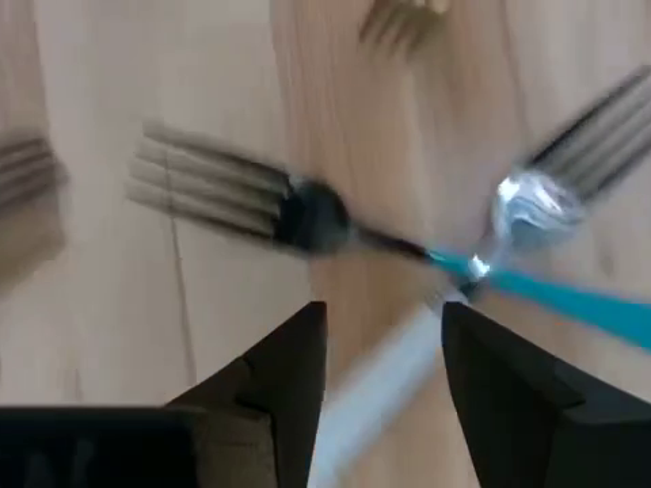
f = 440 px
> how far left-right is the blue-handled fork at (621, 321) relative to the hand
right: 7.3 centimetres
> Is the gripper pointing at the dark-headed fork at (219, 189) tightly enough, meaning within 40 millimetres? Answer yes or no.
no
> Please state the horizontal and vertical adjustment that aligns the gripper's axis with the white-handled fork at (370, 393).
left: 0.3 centimetres, down: 3.9 centimetres
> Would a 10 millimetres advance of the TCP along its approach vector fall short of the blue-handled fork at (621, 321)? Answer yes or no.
yes
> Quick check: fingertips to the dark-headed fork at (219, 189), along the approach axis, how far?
approx. 5.1 centimetres
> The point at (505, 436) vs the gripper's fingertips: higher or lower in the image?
lower
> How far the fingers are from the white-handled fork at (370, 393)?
approx. 4.5 centimetres
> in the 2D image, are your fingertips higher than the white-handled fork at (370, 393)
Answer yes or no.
yes
